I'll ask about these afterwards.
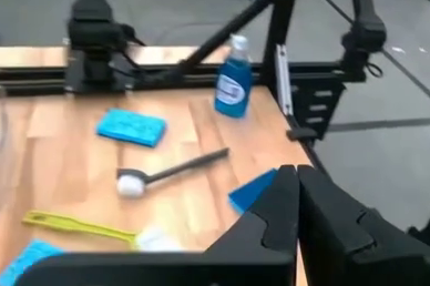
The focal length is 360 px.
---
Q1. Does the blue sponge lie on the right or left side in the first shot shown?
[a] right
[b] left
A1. b

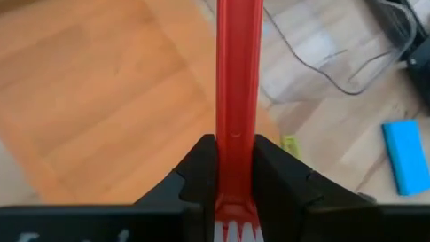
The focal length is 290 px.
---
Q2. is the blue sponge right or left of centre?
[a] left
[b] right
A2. b

